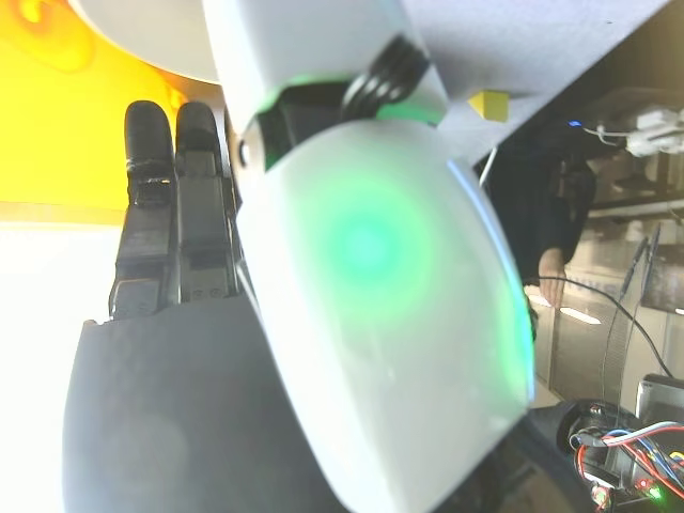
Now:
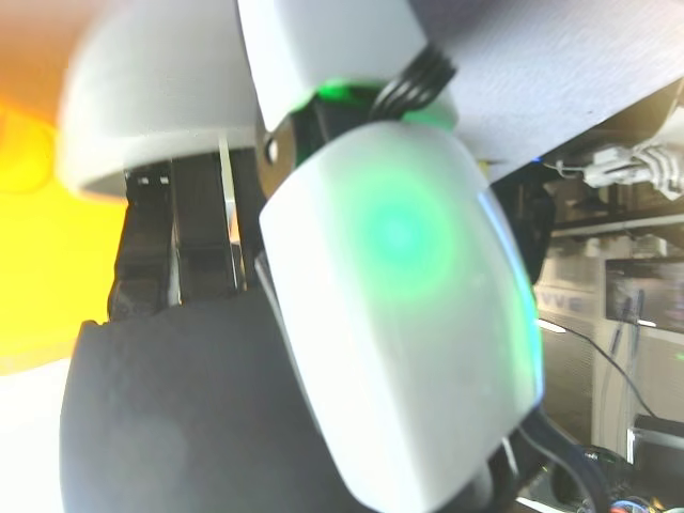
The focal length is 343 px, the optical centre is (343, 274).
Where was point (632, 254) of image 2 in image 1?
[677, 240]
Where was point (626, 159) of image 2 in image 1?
[673, 124]
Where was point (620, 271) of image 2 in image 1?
[662, 258]
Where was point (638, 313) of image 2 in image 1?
[676, 301]
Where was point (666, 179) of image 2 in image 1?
out of view
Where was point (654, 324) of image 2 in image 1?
out of view
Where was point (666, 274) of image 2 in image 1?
out of view
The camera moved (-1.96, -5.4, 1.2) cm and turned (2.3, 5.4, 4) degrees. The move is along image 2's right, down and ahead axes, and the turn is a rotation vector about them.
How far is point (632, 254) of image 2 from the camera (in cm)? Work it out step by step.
Same point in image 1: (677, 240)
Lens distortion: too large to triangulate
Estimated depth ~ 84.2 cm
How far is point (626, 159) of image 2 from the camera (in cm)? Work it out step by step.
Same point in image 1: (673, 124)
Lens distortion: too large to triangulate
Estimated depth ~ 51.2 cm
